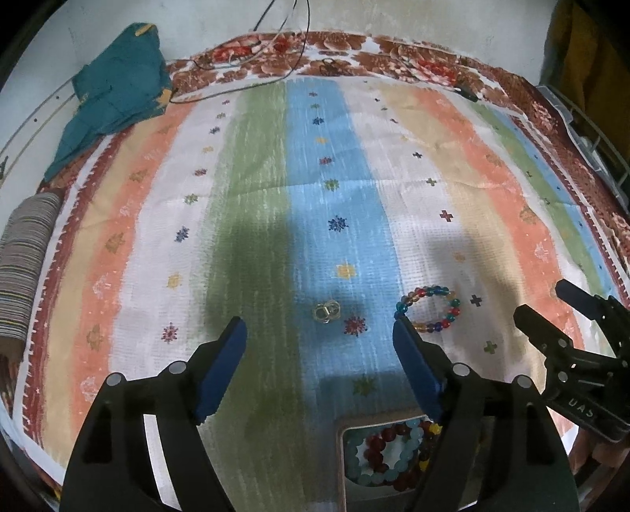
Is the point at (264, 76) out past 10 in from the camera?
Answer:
Yes.
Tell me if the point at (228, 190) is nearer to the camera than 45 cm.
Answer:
Yes.
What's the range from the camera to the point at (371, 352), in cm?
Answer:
About 21.1 cm.
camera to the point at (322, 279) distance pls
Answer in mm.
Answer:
Approximately 244 mm.
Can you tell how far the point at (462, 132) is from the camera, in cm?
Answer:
40.0 cm.
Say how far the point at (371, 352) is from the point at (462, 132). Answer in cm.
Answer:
Just about 48.2 cm.
